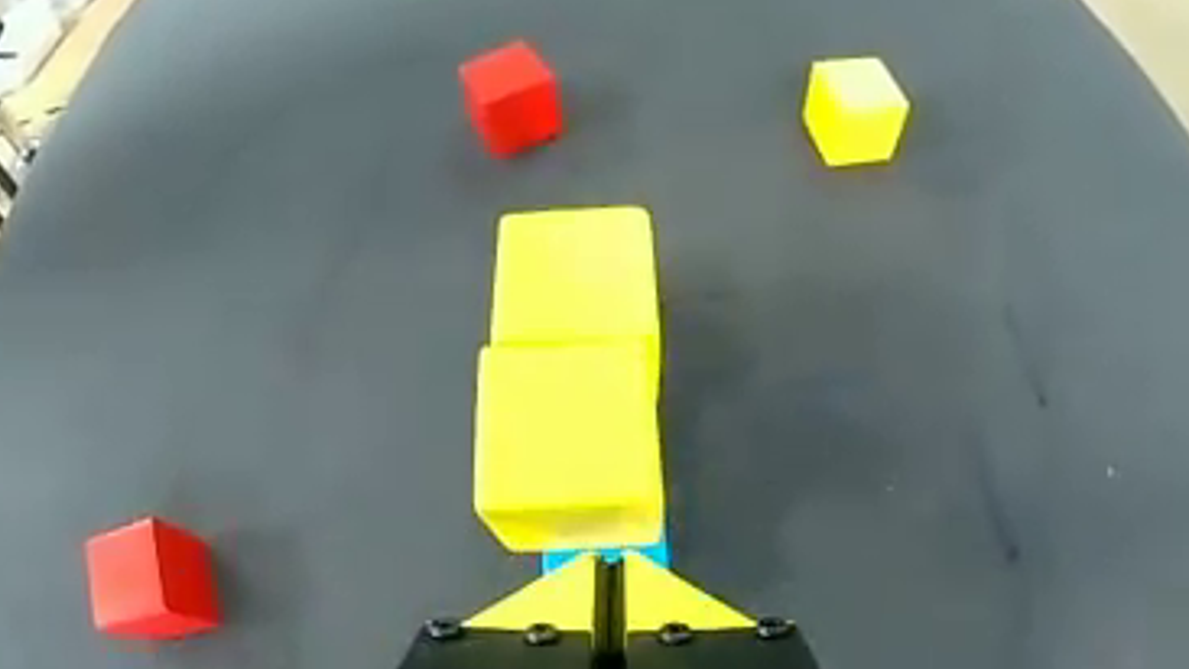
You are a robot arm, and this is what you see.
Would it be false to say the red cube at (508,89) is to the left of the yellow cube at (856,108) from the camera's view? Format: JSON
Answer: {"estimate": "no"}
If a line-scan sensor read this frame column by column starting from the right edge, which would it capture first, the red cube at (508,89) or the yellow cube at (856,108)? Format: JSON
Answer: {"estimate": "the yellow cube"}
